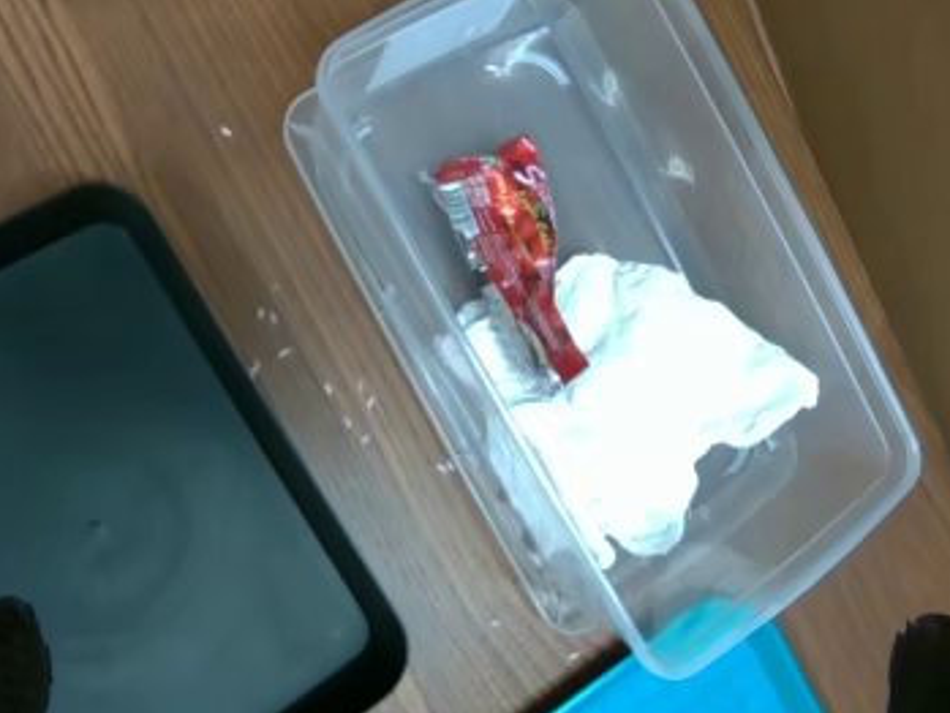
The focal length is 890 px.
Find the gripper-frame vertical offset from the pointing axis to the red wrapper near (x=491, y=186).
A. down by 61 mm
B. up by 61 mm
A.
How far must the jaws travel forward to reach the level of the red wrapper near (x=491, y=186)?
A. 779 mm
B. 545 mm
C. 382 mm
C.
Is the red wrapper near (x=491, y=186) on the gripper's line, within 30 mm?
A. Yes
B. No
B.
